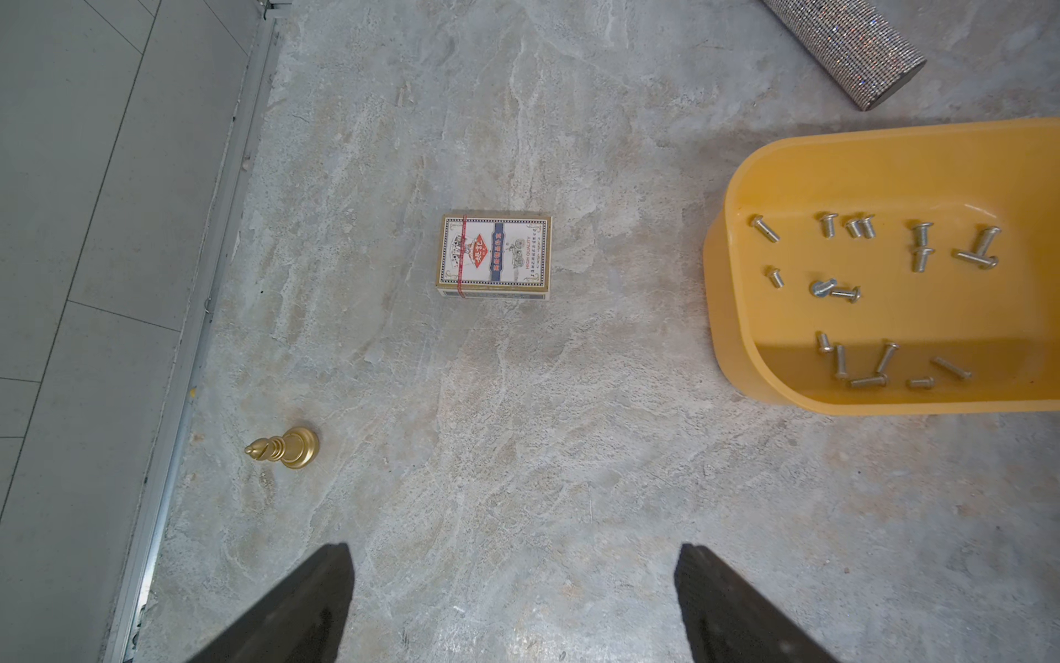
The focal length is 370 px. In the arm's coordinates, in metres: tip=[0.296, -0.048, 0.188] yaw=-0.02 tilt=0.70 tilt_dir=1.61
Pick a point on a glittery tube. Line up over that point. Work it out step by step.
Glittery tube: at (848, 35)
Going straight down, the gripper lands at: (530, 481)
Offset right in the image ~ 0.245 m
Offset up in the image ~ 0.302 m
Image right, in the arm's axes = (cos(yaw), sin(yaw)) = (cos(-0.02), sin(-0.02)) = (1.000, -0.020)
Image up, in the arm's axes = (-sin(yaw), cos(yaw)) = (0.020, 1.000)
Move = offset right * image right + offset up * image up = 0.245 * (1.000, -0.020) + 0.302 * (0.020, 1.000) = (0.251, 0.297) m
New position = tip + move = (0.296, -0.048) + (0.251, 0.297) = (0.547, 0.249) m
Distance to move = sqrt(0.251**2 + 0.297**2) = 0.389 m
Lined up already (within 0.02 m)? 0.389 >= 0.02, so no
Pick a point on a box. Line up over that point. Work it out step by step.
Box: at (494, 252)
Going straight down, the gripper lands at: (530, 481)
Offset right in the image ~ -0.024 m
Offset up in the image ~ 0.158 m
Image right, in the arm's axes = (cos(yaw), sin(yaw)) = (cos(-0.02), sin(-0.02)) = (1.000, -0.020)
Image up, in the arm's axes = (-sin(yaw), cos(yaw)) = (0.020, 1.000)
Move = offset right * image right + offset up * image up = -0.024 * (1.000, -0.020) + 0.158 * (0.020, 1.000) = (-0.021, 0.158) m
New position = tip + move = (0.296, -0.048) + (-0.021, 0.158) = (0.275, 0.110) m
Distance to move = sqrt((-0.021)**2 + 0.158**2) = 0.159 m
Lined up already (within 0.02 m)? 0.159 >= 0.02, so no
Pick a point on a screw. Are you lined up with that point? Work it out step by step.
Screw: at (756, 222)
Going straight down, the gripper lands at: (530, 481)
Offset right in the image ~ 0.176 m
Offset up in the image ~ 0.176 m
Image right, in the arm's axes = (cos(yaw), sin(yaw)) = (cos(-0.02), sin(-0.02)) = (1.000, -0.020)
Image up, in the arm's axes = (-sin(yaw), cos(yaw)) = (0.020, 1.000)
Move = offset right * image right + offset up * image up = 0.176 * (1.000, -0.020) + 0.176 * (0.020, 1.000) = (0.180, 0.172) m
New position = tip + move = (0.296, -0.048) + (0.180, 0.172) = (0.476, 0.124) m
Distance to move = sqrt(0.180**2 + 0.172**2) = 0.249 m
Lined up (within 0.02 m)? 0.249 >= 0.02, so no
